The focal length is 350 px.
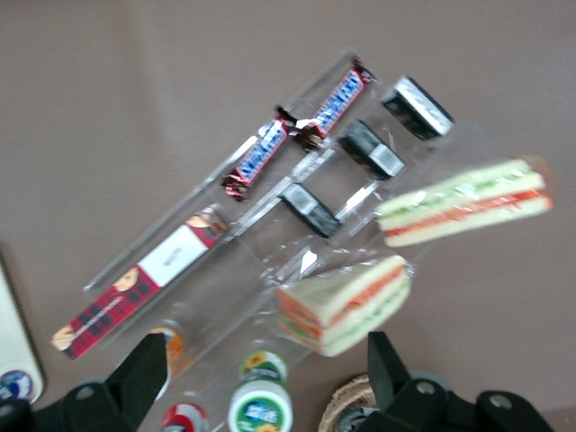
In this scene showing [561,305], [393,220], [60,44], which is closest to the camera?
[393,220]

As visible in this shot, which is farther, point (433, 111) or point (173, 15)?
point (173, 15)

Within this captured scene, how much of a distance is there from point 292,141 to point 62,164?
0.340 m

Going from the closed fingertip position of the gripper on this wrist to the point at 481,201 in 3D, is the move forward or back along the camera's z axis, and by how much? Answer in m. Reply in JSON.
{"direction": "forward", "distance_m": 0.145}

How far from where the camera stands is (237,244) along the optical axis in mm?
523

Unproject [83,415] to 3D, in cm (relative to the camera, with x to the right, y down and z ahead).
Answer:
(-5.3, 5.1, 8.7)

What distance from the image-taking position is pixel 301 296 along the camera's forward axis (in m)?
0.315

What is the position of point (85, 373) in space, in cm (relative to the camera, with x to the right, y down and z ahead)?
(-32.2, 24.4, 53.4)

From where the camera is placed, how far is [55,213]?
51.3 cm

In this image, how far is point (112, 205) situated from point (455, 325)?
1.844ft

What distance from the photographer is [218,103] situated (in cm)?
50.7

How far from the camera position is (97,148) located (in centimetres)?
50.7

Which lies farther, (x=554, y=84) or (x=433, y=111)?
(x=554, y=84)

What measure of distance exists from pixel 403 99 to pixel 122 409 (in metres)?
0.372

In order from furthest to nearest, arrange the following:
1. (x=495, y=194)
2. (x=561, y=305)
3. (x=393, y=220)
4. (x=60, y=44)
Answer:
(x=561, y=305), (x=60, y=44), (x=393, y=220), (x=495, y=194)

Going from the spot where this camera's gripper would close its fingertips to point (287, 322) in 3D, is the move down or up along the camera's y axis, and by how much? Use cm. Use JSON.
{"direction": "down", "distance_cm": 5.4}

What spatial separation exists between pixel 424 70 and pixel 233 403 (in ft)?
1.649

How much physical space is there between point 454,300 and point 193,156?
46.1 centimetres

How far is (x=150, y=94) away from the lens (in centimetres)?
50.3

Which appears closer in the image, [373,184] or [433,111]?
[433,111]

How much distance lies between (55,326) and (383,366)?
58.4cm

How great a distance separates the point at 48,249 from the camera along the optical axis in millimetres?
516

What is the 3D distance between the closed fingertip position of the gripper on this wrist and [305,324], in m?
0.156

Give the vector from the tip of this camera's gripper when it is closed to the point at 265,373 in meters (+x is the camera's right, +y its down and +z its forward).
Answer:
(-0.016, 0.102, 0.187)

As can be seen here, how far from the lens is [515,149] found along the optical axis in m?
0.528

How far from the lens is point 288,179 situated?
20.27 inches

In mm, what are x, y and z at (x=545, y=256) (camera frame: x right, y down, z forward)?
(402, 63, 544)
